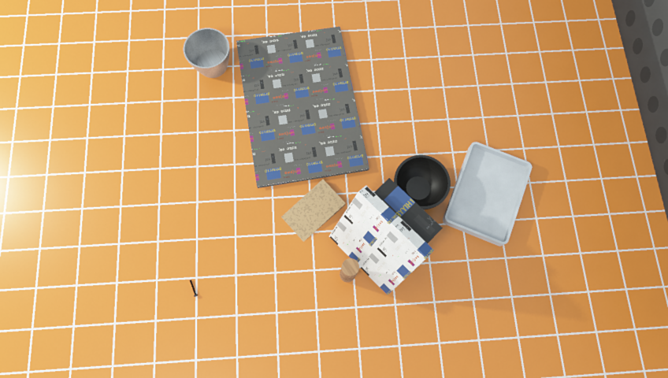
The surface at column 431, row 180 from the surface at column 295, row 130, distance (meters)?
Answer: Approximately 0.219 m.
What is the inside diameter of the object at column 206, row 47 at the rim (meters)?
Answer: Approximately 0.065 m.
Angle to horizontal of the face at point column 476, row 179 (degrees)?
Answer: Approximately 0°.
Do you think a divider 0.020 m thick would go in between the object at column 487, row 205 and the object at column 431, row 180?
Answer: No.
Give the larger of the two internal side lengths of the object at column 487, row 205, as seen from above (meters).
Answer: Approximately 0.128 m.
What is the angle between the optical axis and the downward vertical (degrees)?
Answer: Approximately 17°.
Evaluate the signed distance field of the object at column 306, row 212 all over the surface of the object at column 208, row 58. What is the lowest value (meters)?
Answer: Approximately 0.230 m.
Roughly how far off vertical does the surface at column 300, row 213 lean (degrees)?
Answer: Approximately 82°.
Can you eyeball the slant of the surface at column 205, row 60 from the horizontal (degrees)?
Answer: Approximately 0°.
